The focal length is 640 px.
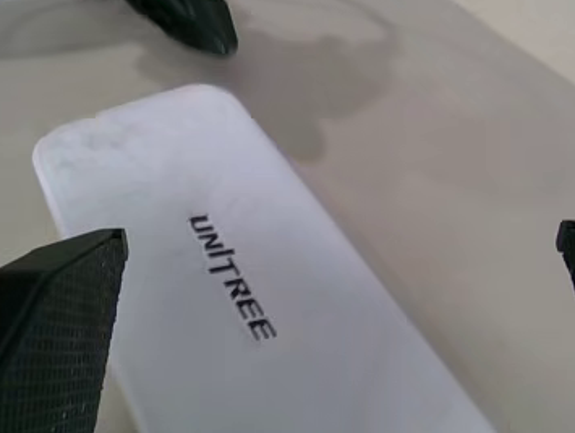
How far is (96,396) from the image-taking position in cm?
8.8

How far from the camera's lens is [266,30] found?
33.2 centimetres

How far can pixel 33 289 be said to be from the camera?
0.238ft

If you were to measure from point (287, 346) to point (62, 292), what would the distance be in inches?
4.29

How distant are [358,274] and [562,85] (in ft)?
0.628

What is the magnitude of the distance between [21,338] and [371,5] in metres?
0.329

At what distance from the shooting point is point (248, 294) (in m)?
0.190

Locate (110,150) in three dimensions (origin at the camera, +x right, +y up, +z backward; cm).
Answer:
(-6.8, 2.6, -24.7)

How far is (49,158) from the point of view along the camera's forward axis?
0.246m

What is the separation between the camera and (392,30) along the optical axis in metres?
0.342

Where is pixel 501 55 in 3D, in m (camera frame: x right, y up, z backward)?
(0.114, 0.085, -0.335)

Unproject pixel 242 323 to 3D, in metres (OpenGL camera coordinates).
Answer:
(-0.013, -0.030, -0.183)

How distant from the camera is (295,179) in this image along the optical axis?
23.3 cm

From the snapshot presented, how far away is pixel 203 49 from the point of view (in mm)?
249

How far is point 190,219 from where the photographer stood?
21.3 cm
